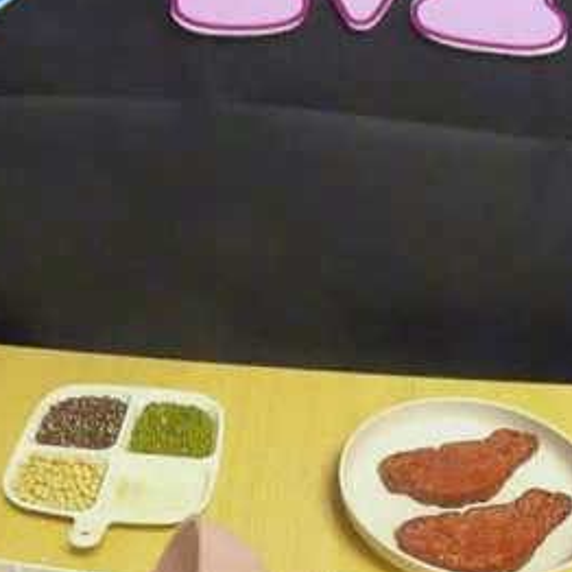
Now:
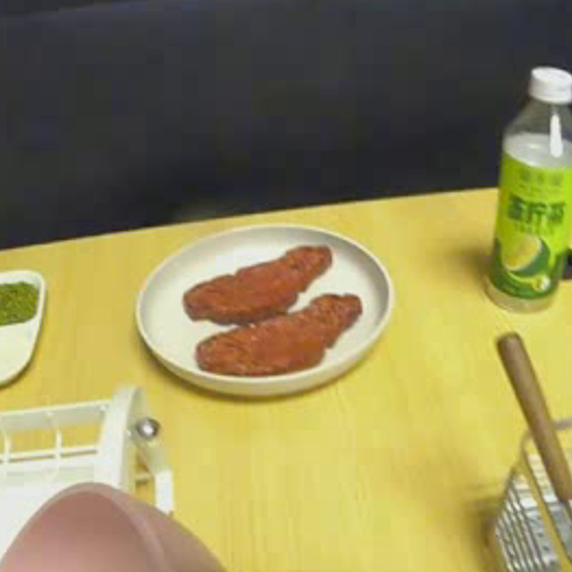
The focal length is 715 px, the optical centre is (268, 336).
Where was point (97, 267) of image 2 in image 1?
[280, 407]
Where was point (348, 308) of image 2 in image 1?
[559, 508]
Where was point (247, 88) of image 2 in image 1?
[467, 235]
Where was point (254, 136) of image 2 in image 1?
[458, 286]
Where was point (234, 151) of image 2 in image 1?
[433, 298]
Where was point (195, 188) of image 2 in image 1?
[382, 329]
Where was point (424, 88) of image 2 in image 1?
out of view
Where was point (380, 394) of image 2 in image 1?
out of view
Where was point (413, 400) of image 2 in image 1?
out of view
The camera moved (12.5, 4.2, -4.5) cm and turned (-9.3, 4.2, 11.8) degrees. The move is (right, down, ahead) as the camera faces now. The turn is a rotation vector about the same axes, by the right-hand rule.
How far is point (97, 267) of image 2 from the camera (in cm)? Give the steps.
Match in image 1: (280, 407)
Lens distortion: too large to triangulate
Depth ~ 63.9 cm
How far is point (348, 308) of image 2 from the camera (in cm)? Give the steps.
Match in image 1: (559, 508)
Lens distortion: too large to triangulate
Depth ~ 53.5 cm
